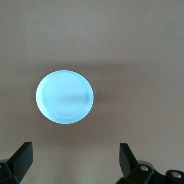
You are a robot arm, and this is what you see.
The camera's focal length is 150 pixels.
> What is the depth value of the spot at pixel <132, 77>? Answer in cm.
The spot at pixel <132, 77> sits about 50cm away.
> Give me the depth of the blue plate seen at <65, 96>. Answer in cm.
That's 49cm.
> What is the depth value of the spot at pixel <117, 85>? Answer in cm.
Around 50cm.
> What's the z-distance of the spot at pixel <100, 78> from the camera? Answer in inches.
Its depth is about 19in.
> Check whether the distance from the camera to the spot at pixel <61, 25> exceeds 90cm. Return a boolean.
false
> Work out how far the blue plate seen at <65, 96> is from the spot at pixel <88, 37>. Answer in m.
They're about 0.20m apart.
